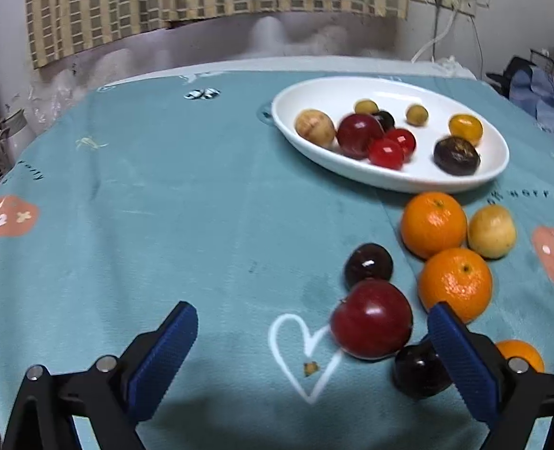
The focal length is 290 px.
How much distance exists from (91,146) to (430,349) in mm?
376

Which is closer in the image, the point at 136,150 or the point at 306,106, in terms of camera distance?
the point at 136,150

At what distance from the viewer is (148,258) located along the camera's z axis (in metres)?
0.184

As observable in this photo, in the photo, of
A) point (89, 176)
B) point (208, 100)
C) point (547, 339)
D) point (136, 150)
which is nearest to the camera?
point (547, 339)

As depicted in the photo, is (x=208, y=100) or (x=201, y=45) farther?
(x=201, y=45)

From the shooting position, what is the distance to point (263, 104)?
0.364m

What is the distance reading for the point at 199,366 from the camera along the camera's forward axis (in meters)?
0.133

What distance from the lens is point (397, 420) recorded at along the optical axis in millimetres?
105

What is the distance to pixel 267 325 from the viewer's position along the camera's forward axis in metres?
0.149

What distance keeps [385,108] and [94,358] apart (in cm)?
39.0

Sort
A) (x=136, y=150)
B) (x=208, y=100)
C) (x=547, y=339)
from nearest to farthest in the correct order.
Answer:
(x=547, y=339)
(x=136, y=150)
(x=208, y=100)

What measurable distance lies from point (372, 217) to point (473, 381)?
6.01 inches

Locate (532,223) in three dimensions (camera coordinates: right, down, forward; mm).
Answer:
(222, -1, 183)

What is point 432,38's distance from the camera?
0.887m

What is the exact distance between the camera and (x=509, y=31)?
0.787 metres

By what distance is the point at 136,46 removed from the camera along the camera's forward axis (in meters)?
0.859

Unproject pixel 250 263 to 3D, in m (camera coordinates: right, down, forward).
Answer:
(-0.017, 0.024, 0.180)

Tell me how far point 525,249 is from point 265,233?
20.1cm

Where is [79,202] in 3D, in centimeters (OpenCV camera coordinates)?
(-18.1, -1.9, 22.1)

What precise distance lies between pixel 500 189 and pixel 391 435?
0.247m

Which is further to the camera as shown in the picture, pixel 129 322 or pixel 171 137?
pixel 171 137

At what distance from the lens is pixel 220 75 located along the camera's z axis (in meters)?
0.478

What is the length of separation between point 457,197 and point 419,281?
0.112 meters
